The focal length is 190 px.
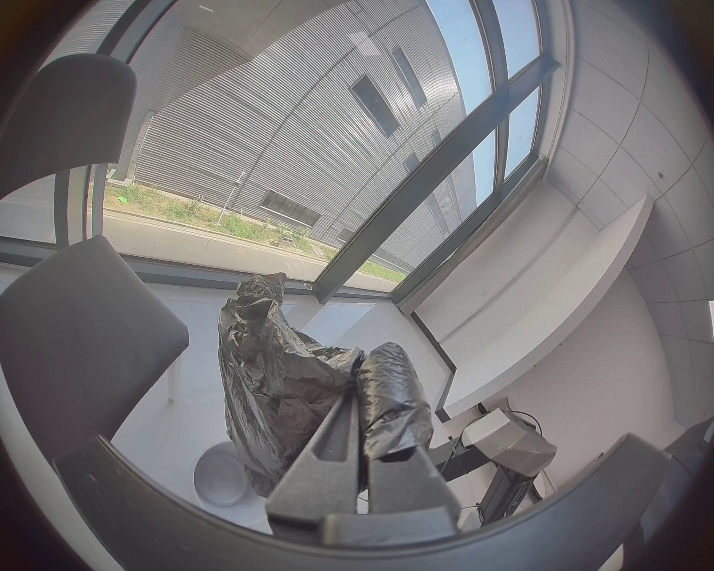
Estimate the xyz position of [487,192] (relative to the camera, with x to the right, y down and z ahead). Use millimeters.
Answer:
(1650, -1182, 2025)

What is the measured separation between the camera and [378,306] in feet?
7.16

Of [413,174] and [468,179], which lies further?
[468,179]

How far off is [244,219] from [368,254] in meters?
0.78

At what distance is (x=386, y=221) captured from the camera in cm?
121.3

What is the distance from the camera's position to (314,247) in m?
1.20

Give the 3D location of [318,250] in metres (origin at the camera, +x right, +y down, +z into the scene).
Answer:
(-0.253, -0.228, 1.246)

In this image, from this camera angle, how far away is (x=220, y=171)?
571mm

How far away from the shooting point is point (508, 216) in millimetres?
2074

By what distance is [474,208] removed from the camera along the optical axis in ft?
7.07

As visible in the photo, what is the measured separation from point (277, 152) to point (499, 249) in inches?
111.04

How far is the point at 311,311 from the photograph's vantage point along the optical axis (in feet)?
4.28

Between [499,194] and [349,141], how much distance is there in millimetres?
2371

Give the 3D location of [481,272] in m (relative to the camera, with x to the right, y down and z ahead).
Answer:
(1.721, -0.177, 2.404)

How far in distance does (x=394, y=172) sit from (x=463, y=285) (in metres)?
2.04

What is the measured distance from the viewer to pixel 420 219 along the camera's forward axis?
5.394 ft

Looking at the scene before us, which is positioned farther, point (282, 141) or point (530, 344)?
point (530, 344)

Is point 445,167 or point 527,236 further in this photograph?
point 527,236

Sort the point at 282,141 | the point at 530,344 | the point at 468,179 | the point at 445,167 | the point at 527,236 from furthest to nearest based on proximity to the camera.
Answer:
the point at 527,236
the point at 468,179
the point at 530,344
the point at 445,167
the point at 282,141

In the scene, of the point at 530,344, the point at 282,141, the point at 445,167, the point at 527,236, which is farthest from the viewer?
the point at 527,236

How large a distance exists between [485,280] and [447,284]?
53.9cm

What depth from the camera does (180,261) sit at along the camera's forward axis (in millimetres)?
716

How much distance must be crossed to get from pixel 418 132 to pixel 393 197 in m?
0.43
